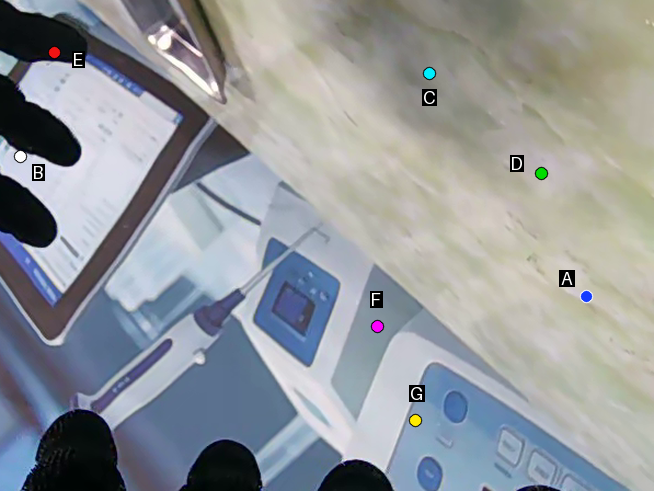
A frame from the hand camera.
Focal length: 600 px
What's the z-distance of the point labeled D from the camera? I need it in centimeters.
The point labeled D appears at a camera distance of 23.9 cm.
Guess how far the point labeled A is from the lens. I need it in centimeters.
The image puts the point labeled A at a depth of 28.0 cm.
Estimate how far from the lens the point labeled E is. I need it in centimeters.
Looking through the camera, the point labeled E is about 23.4 cm away.
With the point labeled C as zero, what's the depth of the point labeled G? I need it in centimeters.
Relative to the camera, the point labeled G is deeper than the point labeled C by 37.8 cm.
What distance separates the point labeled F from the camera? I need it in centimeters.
In camera coordinates, the point labeled F has a depth of 66.6 cm.
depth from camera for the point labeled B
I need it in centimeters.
The camera is separated from the point labeled B by 81.9 cm.
